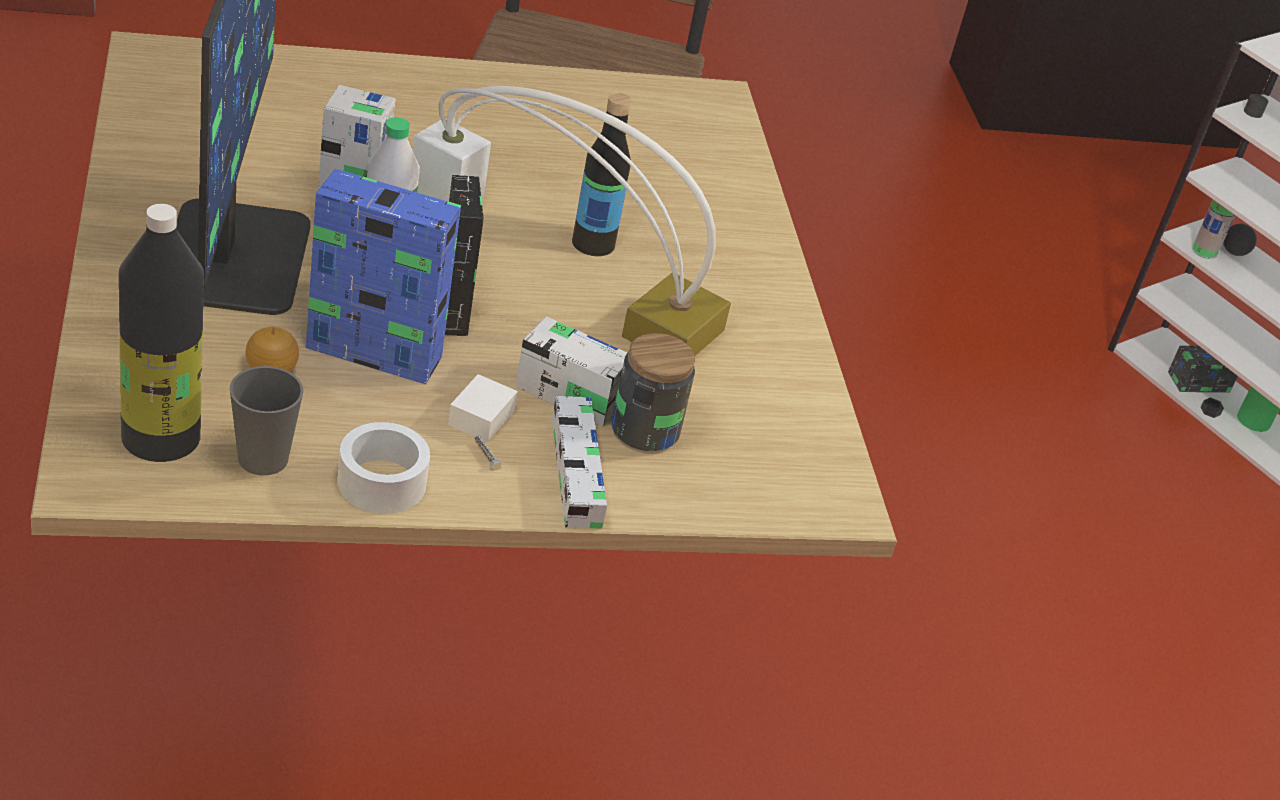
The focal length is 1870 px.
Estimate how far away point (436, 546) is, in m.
3.27
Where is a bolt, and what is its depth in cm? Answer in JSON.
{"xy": [487, 452], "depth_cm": 218.5}
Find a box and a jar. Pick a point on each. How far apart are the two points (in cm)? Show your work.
Box: pixel (464, 252), depth: about 227.3 cm
Jar: pixel (653, 392), depth: about 218.2 cm
Gap in the image plane: about 28.6 cm
Depth gap = 227.3 - 218.2 = 9.1 cm
Straight-line distance = sqrt(gap in the image plane^2 + depth gap^2) = sqrt(28.6^2 + 9.1^2) = 30.0 cm
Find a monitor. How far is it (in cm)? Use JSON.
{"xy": [249, 232], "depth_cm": 243.4}
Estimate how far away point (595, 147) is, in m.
2.45
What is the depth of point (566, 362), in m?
2.24
